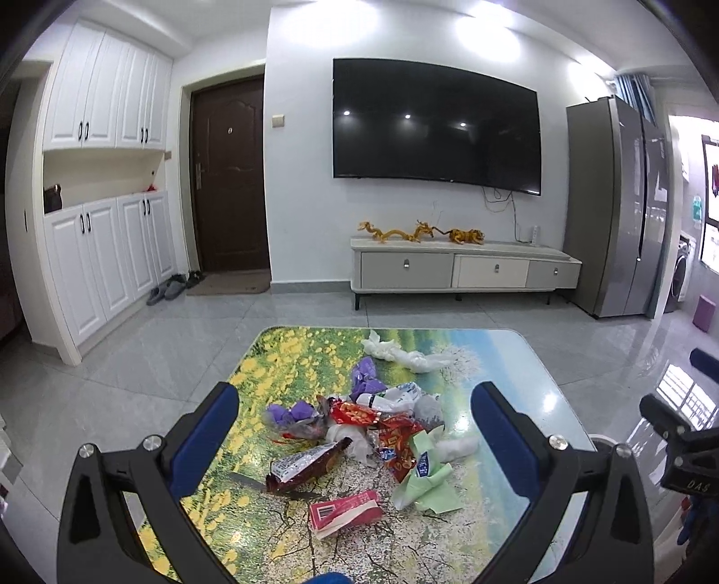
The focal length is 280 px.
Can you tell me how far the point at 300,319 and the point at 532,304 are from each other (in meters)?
1.70

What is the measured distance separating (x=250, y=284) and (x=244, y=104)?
69.18 inches

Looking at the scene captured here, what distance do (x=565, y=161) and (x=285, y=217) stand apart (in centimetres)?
234.8

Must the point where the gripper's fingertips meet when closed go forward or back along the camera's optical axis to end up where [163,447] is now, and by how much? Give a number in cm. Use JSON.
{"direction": "back", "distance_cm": 7.0}

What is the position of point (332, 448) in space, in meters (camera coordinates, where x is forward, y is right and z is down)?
(0.287, -0.026, 0.168)

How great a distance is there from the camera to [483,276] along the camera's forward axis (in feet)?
5.54

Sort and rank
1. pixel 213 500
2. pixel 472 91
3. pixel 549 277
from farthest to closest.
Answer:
pixel 549 277, pixel 472 91, pixel 213 500

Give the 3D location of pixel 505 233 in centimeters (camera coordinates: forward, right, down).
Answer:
(185.2, 116.1, -53.5)

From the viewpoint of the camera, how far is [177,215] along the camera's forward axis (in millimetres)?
2186

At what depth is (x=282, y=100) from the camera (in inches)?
58.76

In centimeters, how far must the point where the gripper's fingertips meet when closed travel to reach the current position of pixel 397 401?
21.8

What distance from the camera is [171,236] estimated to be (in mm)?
2255

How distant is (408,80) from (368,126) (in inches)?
18.20

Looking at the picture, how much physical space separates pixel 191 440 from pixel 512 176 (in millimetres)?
2183

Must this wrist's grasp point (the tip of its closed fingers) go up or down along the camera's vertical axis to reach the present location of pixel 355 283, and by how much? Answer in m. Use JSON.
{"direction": "up", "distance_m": 0.156}

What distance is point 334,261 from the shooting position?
6.469 feet

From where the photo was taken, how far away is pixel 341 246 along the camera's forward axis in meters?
1.92

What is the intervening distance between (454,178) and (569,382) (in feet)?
4.72

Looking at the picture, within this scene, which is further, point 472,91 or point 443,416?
point 472,91

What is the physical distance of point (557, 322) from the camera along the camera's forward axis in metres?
1.52

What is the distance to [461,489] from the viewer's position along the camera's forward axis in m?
0.24

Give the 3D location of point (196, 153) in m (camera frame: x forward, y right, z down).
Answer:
(2.147, -1.597, -1.512)

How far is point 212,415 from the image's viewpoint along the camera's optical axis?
8.5 cm

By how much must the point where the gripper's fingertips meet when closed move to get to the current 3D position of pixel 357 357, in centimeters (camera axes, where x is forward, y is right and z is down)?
(37.5, 0.4, 6.6)

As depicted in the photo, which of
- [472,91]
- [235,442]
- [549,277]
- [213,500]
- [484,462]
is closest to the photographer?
[213,500]

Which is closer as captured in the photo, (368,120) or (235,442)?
(235,442)

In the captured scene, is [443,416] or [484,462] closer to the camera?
[484,462]
